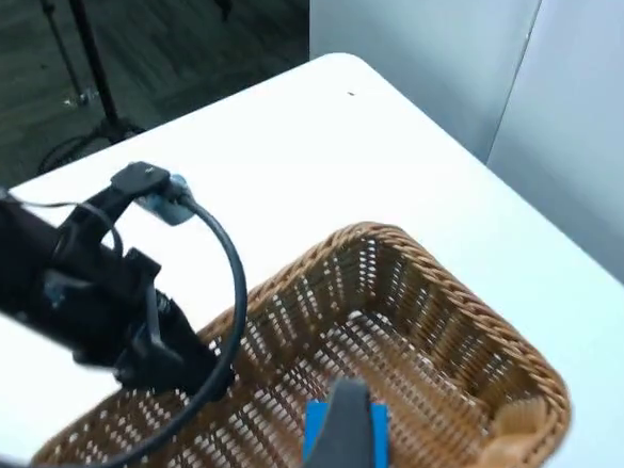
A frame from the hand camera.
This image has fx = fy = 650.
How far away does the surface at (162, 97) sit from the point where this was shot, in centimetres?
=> 190.9 cm
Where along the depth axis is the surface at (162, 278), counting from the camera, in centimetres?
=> 65.7 cm
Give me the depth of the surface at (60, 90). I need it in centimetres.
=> 193.5 cm
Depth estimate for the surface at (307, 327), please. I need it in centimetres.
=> 56.6 cm
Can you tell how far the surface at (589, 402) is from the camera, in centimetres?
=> 59.6 cm
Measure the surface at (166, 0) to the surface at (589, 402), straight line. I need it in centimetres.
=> 199.7 cm
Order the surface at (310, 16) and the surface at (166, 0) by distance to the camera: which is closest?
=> the surface at (310, 16)
